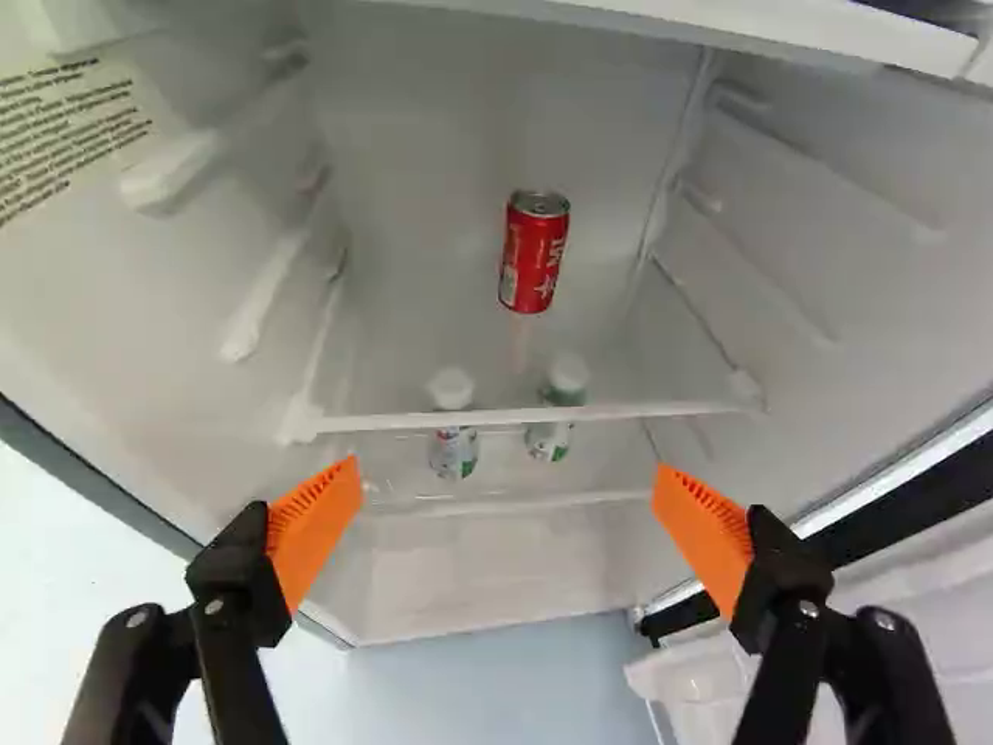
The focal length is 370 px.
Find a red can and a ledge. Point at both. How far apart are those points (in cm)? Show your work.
Red can: at (532, 253), depth ~ 33.6 cm
Ledge: at (747, 24), depth ~ 13.6 cm
Gap across the image ~ 7.3 cm
Depth gap = 33.6 - 13.6 = 20.0 cm
Total distance = sqrt(gap across the image**2 + depth gap**2) = sqrt(7.3**2 + 20.0**2) = 21.3 cm
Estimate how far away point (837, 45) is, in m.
0.14
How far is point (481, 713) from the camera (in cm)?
48.1
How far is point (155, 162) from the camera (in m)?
0.15
